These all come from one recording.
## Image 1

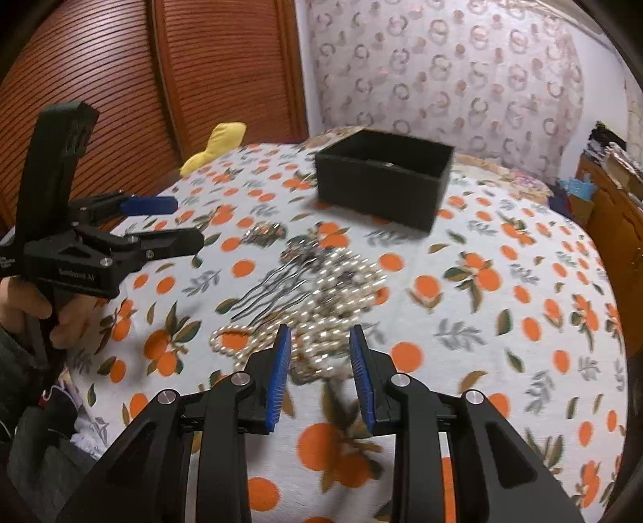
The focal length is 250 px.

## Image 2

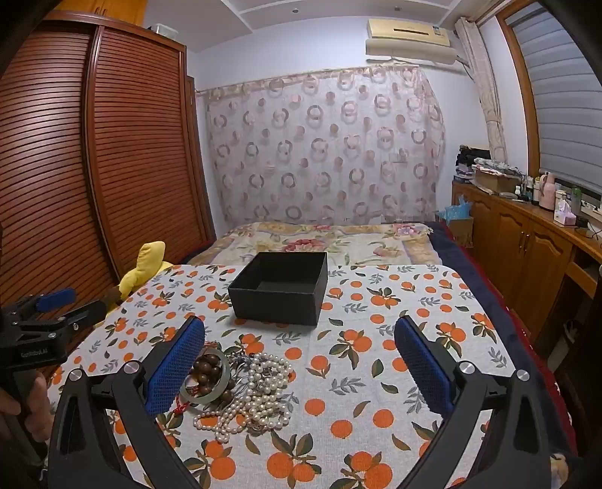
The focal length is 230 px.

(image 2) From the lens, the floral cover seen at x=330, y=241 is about 132 cm away.
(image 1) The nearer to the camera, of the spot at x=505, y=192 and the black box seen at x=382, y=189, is the black box seen at x=382, y=189.
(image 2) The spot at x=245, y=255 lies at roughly 120 cm from the camera.
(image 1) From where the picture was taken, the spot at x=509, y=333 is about 14 cm away.
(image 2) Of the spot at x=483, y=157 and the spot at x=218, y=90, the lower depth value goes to the spot at x=483, y=157.
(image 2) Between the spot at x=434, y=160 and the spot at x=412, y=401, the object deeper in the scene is the spot at x=434, y=160.
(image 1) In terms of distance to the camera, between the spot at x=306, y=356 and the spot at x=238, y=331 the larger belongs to the spot at x=238, y=331.
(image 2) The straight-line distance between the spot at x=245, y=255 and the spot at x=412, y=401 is 110 cm.
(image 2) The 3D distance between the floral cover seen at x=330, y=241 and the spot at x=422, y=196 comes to 125 cm.
